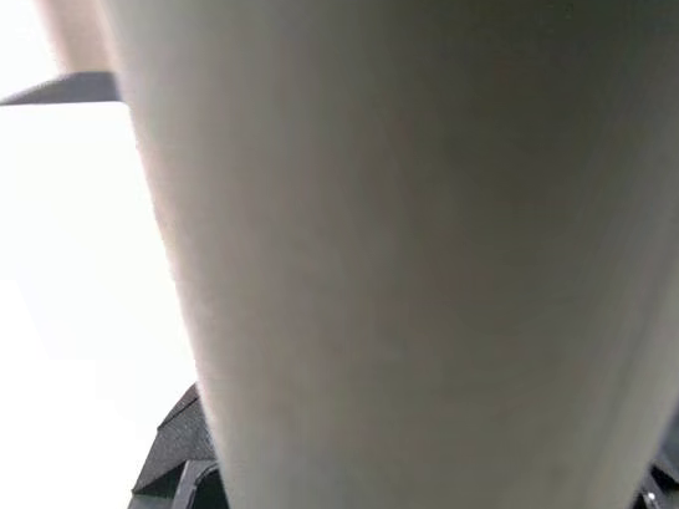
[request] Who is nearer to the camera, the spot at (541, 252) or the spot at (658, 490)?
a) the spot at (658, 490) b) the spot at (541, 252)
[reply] b)
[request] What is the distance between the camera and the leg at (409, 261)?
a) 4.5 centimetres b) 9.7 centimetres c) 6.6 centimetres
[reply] a)
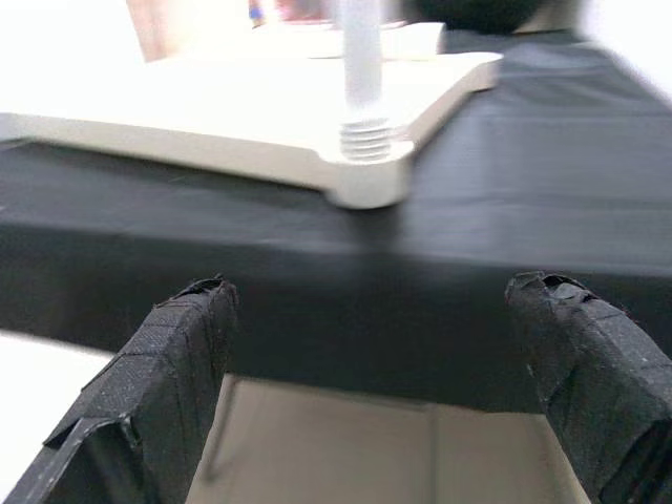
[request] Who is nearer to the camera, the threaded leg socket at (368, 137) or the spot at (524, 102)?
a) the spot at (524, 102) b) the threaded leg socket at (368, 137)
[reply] b)
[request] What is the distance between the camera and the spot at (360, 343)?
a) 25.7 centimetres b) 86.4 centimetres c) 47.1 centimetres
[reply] a)
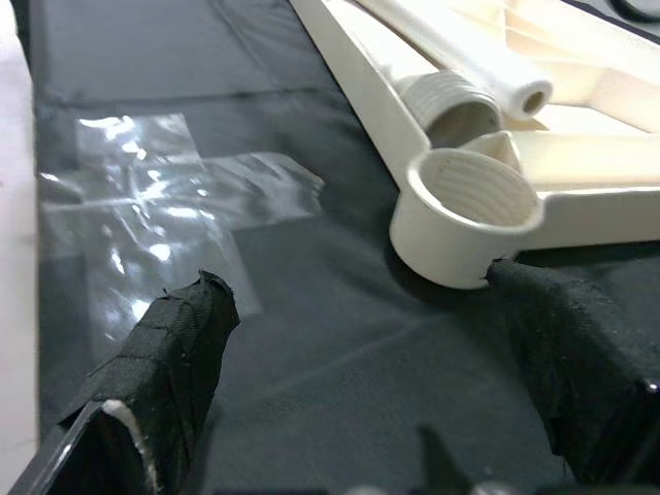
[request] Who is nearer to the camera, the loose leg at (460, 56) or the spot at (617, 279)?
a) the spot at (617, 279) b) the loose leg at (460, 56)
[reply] a)
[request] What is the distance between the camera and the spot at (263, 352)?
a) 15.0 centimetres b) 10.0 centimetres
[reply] a)
